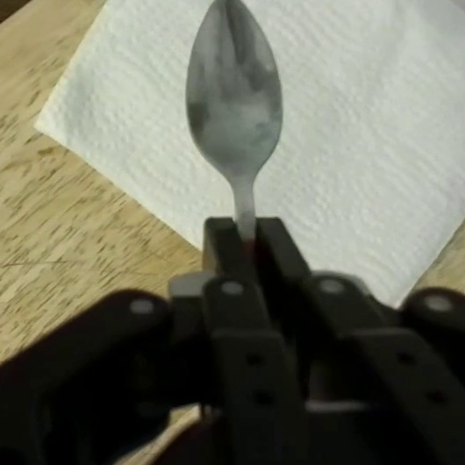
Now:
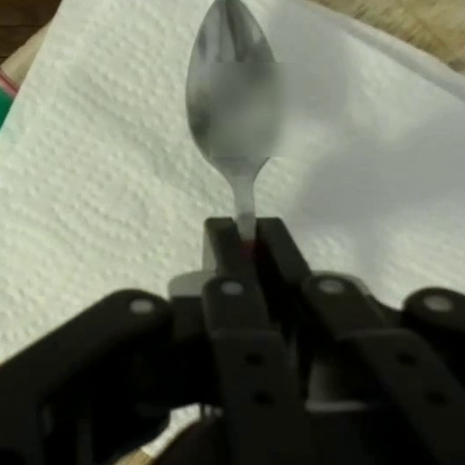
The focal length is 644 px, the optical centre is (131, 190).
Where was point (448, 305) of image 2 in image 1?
on the gripper
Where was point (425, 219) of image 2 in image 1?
[425, 107]
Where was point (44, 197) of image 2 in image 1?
[141, 46]
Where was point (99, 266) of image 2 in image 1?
[177, 104]
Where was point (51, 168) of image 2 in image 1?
[149, 24]
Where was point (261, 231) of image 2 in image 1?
on the gripper
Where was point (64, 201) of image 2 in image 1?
[156, 51]
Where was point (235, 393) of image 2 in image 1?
on the gripper
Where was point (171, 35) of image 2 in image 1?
out of view
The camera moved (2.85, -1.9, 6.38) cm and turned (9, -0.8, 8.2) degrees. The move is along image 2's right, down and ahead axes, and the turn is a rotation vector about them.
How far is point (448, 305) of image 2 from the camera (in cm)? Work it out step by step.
In image 1: it moves with the camera, so can't triangulate
Depth ≈ 11.8 cm
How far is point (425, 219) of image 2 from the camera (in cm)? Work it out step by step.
In image 1: (425, 107)
Lens distortion: small
Without the rotation = (425, 107) rotated by (-9, 0.8, -8.2) degrees = (424, 167)
Disparity in y = 167 − 219 = -52 px
Pixels from centre = 167 − 190 = -23 px
Depth = (focal length × move down − pixels from centre × move ahead) / disparity = (644 × (-1.9) − (-23) × 6.38) / (-52) = (-1223.6 − (-146.74)) / (-52) = -1076.86 / (-52) = 20.7 cm
